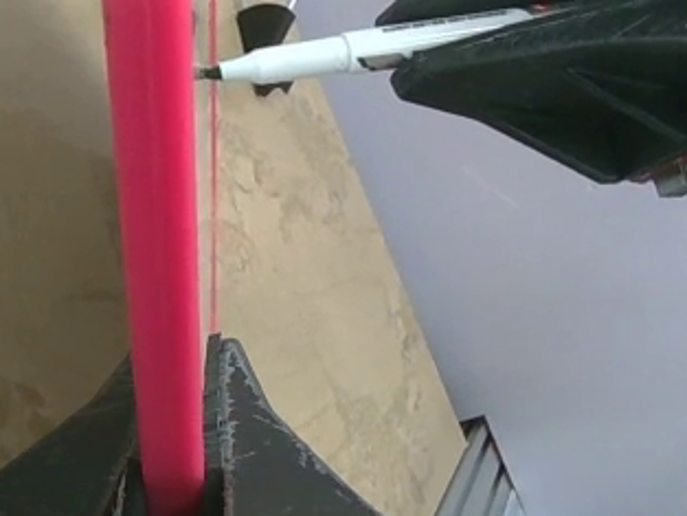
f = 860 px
(1) Distance to the surface at <479, 402> exceeds distance to the surface at <216, 308> by how much in centimeters?
Solution: About 35.9cm.
(2) The surface at <494, 376> is how far from the camera in centimeters?
Solution: About 80.0cm.
(3) The surface at <64, 128>: less than 58cm from camera? (yes/no)
Solution: Yes.
(4) If I drew a straight line from the surface at <435, 334> to the surface at <479, 402>, how long would it be in centimeters?
Solution: About 7.3cm.
(5) In this picture, how far from the camera is the surface at <242, 183> in centimeters?
Solution: About 53.6cm.
(6) I want to know how far the surface at <521, 253> is from the camera. Report lengths in centimeters.
Solution: About 76.9cm.
(7) How far away does the surface at <435, 334> sit from the point where this was shot in centimeters?
Solution: About 80.8cm.
